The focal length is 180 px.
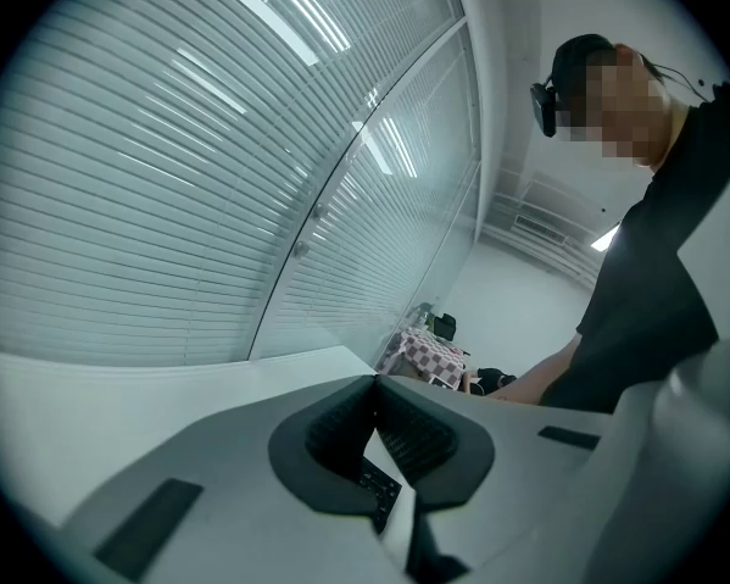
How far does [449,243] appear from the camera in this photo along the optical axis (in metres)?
1.698

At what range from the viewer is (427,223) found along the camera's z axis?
41.65 inches

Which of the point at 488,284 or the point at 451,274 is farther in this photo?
the point at 488,284

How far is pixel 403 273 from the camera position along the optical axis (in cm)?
112.6

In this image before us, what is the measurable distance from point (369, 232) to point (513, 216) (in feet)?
13.792

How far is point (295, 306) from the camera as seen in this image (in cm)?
53.5

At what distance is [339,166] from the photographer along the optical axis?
410 millimetres

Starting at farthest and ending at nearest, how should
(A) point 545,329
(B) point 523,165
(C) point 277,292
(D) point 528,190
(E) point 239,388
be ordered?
(A) point 545,329
(D) point 528,190
(B) point 523,165
(C) point 277,292
(E) point 239,388

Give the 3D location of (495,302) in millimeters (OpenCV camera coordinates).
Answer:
(2871, 254, 3517)

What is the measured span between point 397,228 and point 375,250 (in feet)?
0.543

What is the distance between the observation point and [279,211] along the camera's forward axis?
36.2 cm

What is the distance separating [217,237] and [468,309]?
14.116 ft

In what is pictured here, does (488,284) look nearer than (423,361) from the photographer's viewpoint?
No

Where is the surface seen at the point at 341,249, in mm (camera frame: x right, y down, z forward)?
(-75, -138, 583)

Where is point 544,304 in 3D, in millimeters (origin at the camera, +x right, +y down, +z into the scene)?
(4014, 297, 3097)

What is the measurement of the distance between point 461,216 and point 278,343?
1915 millimetres

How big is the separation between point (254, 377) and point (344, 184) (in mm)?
548

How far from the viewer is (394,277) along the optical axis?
1030 mm

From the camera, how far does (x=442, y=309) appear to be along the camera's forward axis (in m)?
3.892

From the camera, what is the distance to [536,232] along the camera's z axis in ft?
8.746

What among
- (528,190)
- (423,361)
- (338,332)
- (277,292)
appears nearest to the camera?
(277,292)

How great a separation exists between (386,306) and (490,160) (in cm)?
214.4

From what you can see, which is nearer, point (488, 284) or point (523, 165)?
point (523, 165)
